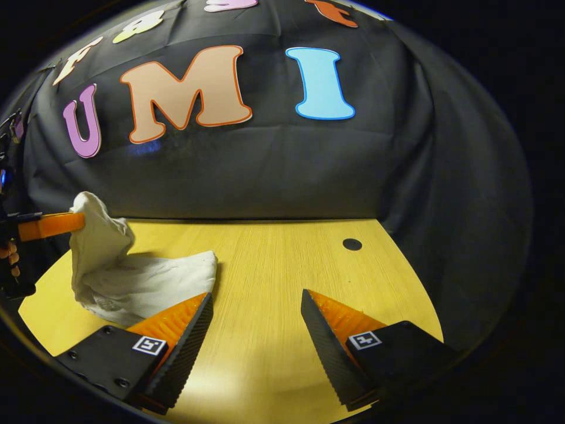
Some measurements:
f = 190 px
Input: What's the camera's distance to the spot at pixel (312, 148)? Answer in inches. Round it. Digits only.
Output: 19
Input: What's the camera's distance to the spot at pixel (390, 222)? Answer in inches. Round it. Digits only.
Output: 24
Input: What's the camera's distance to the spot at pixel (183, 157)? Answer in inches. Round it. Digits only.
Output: 19
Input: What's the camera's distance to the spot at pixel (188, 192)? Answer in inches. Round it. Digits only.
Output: 22
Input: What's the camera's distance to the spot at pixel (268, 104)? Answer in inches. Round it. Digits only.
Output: 17
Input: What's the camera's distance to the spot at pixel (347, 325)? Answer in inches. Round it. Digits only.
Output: 4
